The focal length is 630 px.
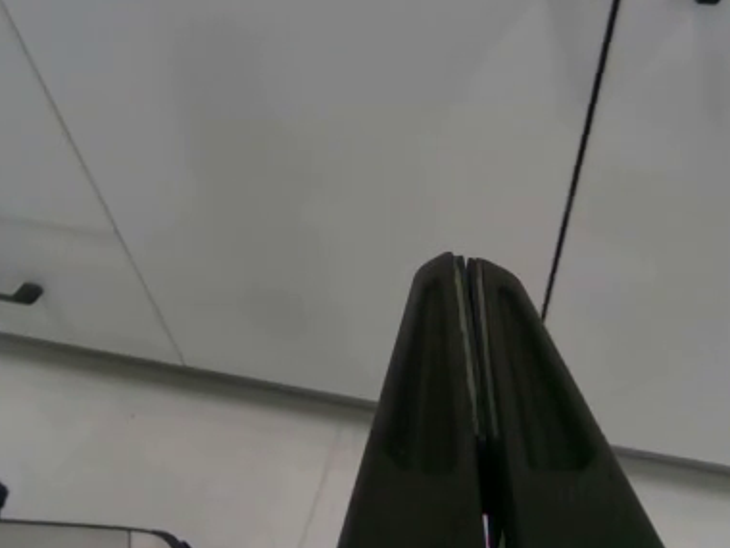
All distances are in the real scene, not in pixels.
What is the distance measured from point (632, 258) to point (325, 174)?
25.5 centimetres

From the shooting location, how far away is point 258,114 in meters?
0.47

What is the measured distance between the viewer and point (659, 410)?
638 millimetres

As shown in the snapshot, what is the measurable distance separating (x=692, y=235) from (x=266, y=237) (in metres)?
0.35

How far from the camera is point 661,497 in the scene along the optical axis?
739 mm

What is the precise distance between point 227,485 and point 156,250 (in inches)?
12.79

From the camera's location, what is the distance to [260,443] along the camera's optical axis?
0.82m

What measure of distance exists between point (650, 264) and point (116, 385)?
71.2 centimetres

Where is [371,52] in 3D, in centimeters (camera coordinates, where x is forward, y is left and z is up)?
(41.4, -0.6, 14.3)

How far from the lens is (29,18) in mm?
461

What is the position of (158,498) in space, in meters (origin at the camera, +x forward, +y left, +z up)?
(0.776, 0.248, -0.274)

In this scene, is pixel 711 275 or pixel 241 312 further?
pixel 241 312

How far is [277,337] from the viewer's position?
2.263 ft

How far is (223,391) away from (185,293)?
251mm

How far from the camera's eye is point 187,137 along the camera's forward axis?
50.7cm

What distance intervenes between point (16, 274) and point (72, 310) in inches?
2.69

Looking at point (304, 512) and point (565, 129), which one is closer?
point (565, 129)

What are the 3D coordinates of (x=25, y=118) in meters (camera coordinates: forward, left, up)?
(0.532, 0.270, 0.125)

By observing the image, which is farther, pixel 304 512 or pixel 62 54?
pixel 304 512

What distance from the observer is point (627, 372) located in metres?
0.60

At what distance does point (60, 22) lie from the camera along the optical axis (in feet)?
1.50
